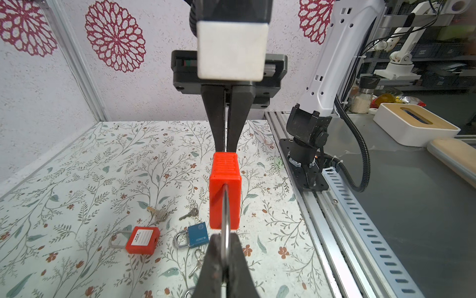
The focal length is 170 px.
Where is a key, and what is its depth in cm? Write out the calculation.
Location: (194, 212)
Edge pixels: (179, 219), (198, 210)
Size in pixels = √((198 − 179)² + (219 − 210)²) = 21 px
True size ≈ 4.2 cm
Distance from the camera = focal length × true size / size in pixels = 170 × 4.2 / 21 = 34.0 cm
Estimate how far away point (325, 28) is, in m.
0.570
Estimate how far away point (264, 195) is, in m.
0.389
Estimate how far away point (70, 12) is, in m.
0.558
